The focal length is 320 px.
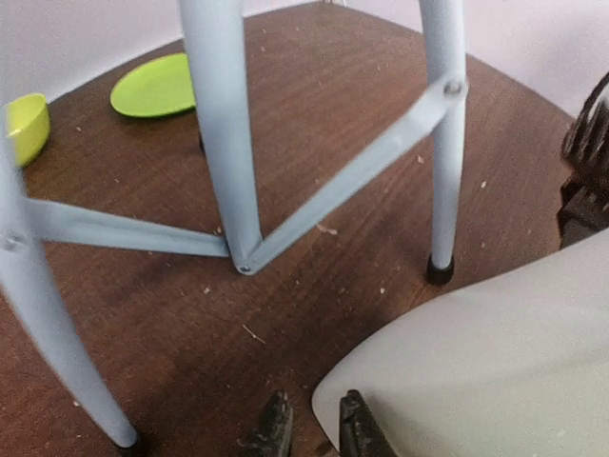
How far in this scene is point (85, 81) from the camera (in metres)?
0.369

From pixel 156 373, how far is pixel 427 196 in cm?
24.9

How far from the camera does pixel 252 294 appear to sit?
205 mm

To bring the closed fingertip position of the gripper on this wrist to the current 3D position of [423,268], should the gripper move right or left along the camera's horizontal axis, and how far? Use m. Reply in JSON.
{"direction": "right", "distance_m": 0.080}

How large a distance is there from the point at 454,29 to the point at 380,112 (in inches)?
10.67

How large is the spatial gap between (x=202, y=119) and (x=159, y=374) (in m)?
0.151

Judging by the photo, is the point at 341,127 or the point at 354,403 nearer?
the point at 354,403

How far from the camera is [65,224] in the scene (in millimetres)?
74

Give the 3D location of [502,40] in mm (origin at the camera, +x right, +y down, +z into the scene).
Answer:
(379, -394, 477)

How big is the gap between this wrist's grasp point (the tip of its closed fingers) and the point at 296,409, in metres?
0.086

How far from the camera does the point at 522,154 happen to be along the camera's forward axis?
1.060 feet

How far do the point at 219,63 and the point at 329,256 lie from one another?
16.0cm

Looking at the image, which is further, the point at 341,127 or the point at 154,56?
the point at 154,56

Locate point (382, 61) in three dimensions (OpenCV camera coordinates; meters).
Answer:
(0.103, -0.263, 0.420)

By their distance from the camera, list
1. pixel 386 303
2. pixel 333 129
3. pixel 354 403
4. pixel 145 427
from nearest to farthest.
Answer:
pixel 354 403, pixel 145 427, pixel 386 303, pixel 333 129

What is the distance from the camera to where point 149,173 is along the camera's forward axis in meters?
0.259

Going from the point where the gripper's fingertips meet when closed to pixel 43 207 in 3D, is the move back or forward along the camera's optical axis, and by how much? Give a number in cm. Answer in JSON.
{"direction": "back", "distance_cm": 2.9}

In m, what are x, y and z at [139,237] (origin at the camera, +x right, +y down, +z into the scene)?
(-0.066, 0.000, 0.109)

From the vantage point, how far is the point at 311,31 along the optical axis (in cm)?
47.5

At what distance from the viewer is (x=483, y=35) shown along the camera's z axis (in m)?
0.498

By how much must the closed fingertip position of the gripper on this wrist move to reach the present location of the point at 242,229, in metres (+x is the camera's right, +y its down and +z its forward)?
(-0.036, -0.057, 0.065)

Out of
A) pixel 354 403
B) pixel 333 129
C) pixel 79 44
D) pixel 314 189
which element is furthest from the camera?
pixel 79 44

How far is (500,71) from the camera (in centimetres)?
47.6

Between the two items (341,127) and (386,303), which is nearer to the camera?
(386,303)

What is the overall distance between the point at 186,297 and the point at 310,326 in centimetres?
8.4

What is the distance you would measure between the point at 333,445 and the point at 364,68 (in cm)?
43.4

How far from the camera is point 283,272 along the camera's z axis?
21.5 cm
